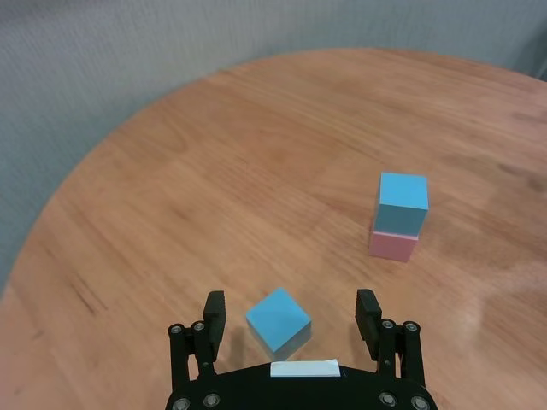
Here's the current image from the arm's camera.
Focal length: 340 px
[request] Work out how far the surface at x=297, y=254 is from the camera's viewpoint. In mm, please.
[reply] 267 millimeters
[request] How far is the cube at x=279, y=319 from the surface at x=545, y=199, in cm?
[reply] 25.0 centimeters
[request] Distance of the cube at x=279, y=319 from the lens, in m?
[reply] 0.203 meters
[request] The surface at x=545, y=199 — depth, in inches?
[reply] 11.0 inches
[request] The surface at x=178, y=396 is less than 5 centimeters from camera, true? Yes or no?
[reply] no
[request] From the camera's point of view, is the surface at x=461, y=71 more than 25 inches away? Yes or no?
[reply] no
